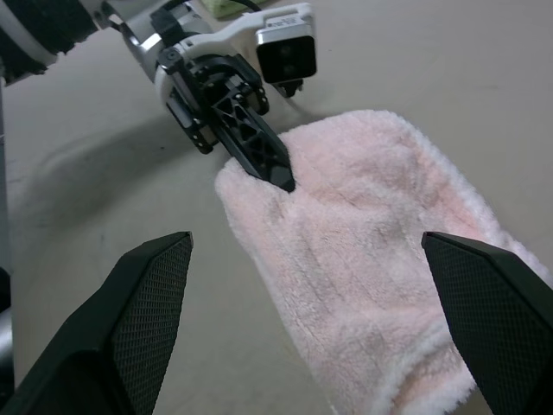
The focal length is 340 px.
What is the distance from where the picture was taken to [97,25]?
0.828ft

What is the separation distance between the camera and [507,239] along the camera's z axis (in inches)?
7.18

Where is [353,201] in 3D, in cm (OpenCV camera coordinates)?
(4.7, -0.4, 19.6)

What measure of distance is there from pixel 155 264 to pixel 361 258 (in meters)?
0.128

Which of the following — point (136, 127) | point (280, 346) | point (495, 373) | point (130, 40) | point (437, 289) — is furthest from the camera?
point (136, 127)

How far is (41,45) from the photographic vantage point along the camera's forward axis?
0.241m

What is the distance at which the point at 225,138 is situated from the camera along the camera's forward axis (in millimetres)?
220

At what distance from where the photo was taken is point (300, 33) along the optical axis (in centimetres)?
22.3

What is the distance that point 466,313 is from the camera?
80mm

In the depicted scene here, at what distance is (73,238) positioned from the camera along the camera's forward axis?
25.9cm

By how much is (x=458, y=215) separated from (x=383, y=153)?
0.188 ft

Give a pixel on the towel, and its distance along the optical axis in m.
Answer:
(363, 259), 0.179 m

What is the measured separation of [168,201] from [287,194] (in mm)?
108

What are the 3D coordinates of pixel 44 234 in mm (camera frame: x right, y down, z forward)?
(-178, 21, 265)

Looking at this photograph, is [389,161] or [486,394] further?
[389,161]

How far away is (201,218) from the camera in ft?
0.816

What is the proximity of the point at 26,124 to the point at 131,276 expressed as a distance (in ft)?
1.305
